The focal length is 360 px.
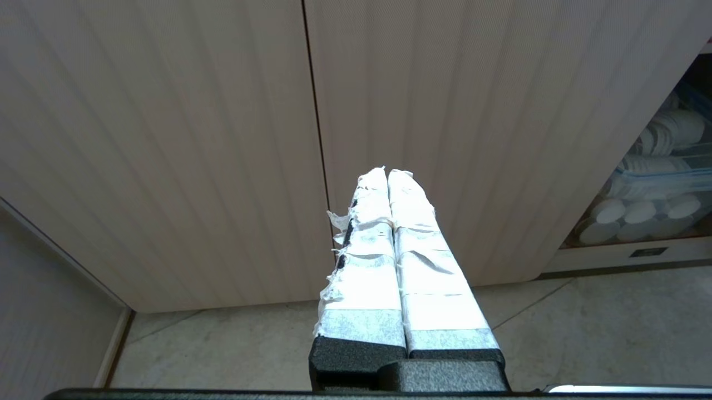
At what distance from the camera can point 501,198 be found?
555 mm

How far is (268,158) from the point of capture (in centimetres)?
45.4

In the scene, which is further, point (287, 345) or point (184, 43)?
point (287, 345)

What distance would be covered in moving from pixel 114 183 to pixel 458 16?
0.455m

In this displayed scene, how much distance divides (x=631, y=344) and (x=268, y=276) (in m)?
0.744

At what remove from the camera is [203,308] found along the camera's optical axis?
30.03 inches

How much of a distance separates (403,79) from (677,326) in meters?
0.825

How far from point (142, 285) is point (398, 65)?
0.608 m

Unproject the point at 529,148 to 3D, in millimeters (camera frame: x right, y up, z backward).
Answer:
(228, 77, -478)

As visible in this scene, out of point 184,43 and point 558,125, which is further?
point 558,125

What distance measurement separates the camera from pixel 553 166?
1.667 ft

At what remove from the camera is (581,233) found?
2.561 feet

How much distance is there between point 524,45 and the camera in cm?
36.7

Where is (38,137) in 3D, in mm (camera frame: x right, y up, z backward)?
(-360, 79, -411)

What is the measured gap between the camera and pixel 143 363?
75.1 centimetres

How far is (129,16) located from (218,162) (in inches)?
7.02

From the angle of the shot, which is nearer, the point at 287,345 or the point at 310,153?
the point at 310,153

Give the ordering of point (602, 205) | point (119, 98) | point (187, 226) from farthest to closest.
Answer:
point (602, 205), point (187, 226), point (119, 98)

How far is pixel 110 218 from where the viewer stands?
526 mm

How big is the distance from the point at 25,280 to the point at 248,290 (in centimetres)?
34.2

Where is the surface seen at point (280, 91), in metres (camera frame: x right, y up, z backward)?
(-0.079, 0.122, -0.383)

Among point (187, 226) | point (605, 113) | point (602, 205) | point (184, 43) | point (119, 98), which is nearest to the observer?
point (184, 43)

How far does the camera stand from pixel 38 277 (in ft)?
1.947
